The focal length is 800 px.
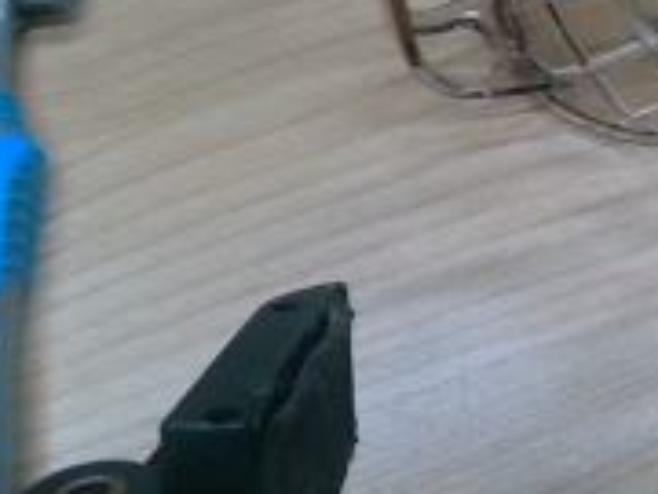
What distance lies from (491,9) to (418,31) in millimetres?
17

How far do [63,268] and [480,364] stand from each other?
0.264ft

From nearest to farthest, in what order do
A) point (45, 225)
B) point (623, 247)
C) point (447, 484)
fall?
1. point (447, 484)
2. point (623, 247)
3. point (45, 225)

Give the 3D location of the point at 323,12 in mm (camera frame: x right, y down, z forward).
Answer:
(0, -55, 194)

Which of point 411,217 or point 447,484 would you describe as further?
point 411,217

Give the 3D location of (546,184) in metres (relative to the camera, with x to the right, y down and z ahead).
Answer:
(0.044, -0.013, 0.157)

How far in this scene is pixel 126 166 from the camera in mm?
175

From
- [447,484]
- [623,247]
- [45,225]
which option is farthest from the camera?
[45,225]

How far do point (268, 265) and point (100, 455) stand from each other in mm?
44

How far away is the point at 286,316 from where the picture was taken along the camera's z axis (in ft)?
0.31

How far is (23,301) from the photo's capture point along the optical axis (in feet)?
0.50

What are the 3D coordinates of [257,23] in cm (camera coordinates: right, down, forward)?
(-1.5, -5.1, 19.4)

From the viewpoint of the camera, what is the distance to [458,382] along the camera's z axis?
0.14 meters

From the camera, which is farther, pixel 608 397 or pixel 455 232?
pixel 455 232

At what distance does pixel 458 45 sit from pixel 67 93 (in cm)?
8.6

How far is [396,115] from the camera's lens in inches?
6.81

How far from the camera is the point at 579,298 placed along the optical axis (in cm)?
14.2

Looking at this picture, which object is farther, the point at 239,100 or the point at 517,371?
the point at 239,100

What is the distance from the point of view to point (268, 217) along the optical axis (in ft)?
0.53

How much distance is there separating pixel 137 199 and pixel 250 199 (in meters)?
0.02

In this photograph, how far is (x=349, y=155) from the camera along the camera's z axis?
0.17 metres

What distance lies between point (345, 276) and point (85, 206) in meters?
0.06

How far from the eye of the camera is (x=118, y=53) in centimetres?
19.4
